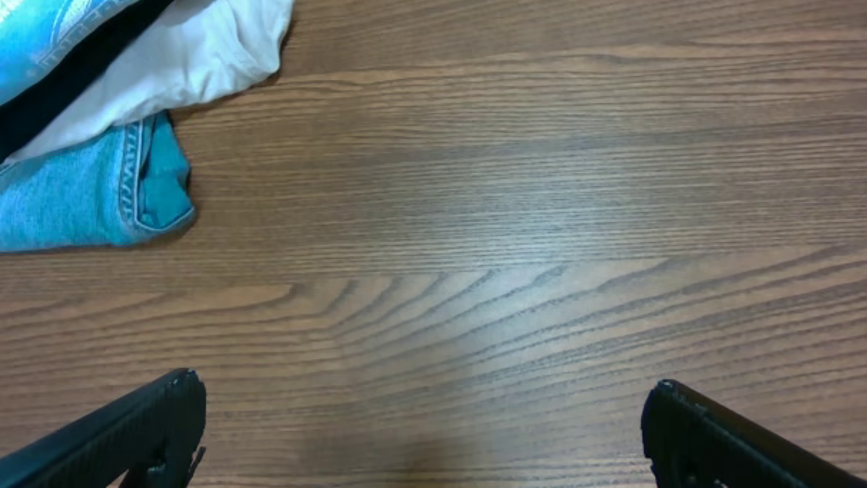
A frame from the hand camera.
The end effector points straight at the light blue T-shirt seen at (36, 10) after shifting twenty centimetres to the left and seven centimetres up.
The forward offset of the light blue T-shirt from the gripper's fingertips along the approach axis is nineteen centimetres.
